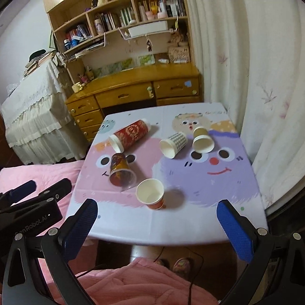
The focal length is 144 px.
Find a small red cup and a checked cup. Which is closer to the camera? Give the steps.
Small red cup: pixel (151, 194), depth ≈ 41.5 cm
Checked cup: pixel (173, 144), depth ≈ 49.4 cm
Comparison: 41.5 < 49.4
Closer to the camera: small red cup
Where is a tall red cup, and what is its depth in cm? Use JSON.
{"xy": [130, 136], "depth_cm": 57.4}
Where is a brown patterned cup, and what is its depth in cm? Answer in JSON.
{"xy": [121, 171], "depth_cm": 46.9}
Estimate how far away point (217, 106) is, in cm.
71.9
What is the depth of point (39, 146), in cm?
148.2
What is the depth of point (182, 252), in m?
0.887
